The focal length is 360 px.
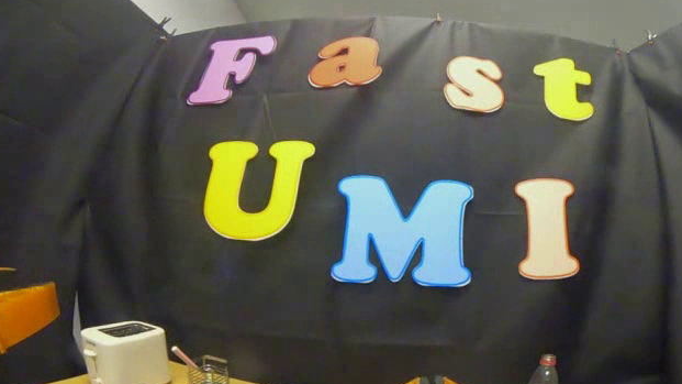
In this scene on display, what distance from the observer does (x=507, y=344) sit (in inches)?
29.41

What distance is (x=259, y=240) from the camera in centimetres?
95.8

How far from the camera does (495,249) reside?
83.2 cm

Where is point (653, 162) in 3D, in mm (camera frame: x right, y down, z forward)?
(887, -135, 724)

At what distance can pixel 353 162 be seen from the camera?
38.45 inches

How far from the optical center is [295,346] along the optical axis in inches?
33.69

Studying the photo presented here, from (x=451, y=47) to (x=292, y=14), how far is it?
6.559 ft

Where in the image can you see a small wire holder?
(209,375)

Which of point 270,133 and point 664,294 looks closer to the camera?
point 664,294

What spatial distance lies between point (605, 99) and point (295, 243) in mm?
1121

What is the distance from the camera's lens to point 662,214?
2.162 ft

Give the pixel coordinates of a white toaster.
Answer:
(125, 355)

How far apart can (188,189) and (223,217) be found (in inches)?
6.74

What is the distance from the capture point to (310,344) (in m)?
0.850

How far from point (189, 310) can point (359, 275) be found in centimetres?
53.8

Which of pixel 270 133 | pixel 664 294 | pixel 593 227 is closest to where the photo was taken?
pixel 664 294

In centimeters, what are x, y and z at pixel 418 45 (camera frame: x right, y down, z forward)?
(23.2, -57.2, 109.2)

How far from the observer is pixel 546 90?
3.138 ft

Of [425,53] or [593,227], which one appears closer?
[593,227]
